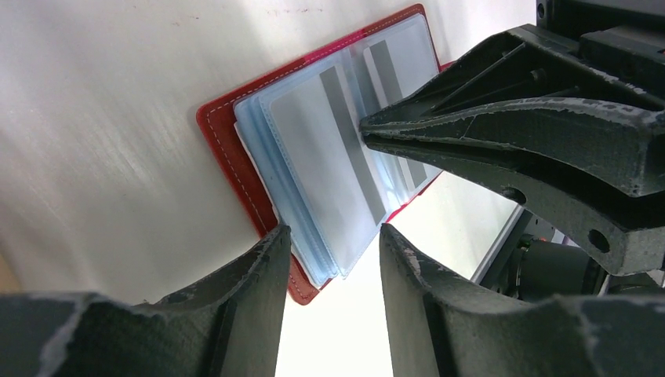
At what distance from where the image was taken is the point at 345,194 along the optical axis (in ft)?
0.558

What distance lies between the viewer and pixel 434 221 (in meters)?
0.242

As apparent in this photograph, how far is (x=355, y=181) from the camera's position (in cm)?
17.4

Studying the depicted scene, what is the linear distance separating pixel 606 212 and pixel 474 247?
0.198 m

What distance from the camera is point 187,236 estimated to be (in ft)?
0.420

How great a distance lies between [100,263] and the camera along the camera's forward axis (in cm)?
11.0

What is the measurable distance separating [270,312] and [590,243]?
10.3 cm

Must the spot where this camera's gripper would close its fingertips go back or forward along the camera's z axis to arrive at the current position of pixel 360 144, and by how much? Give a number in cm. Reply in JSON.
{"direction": "forward", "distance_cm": 2.6}

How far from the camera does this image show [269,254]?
106mm

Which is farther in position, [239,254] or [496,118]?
[239,254]

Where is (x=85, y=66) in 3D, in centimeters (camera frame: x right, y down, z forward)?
(-7.8, -3.8, 10.3)

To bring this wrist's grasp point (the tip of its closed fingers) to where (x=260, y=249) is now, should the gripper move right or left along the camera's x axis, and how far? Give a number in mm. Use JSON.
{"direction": "left", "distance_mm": 23}

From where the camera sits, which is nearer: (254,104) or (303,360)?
(254,104)

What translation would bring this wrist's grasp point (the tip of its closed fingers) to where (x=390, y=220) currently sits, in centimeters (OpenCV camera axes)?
(3.5, 0.0, 6.0)

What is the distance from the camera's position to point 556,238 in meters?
0.388

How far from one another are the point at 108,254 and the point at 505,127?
14.0cm

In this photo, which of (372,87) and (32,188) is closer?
(32,188)

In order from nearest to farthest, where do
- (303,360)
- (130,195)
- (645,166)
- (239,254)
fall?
(645,166), (130,195), (239,254), (303,360)

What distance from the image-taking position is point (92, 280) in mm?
109

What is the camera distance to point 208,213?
13.3 centimetres

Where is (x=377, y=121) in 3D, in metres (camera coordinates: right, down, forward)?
(0.019, -0.033, 0.166)

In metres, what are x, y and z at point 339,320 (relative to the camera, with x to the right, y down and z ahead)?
(0.001, 0.072, 0.187)

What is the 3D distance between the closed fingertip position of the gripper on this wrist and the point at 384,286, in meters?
0.034

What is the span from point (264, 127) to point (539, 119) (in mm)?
96

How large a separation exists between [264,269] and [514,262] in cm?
29.1

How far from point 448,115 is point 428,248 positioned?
0.131m

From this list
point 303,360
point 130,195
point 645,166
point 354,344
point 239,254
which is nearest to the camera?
point 645,166
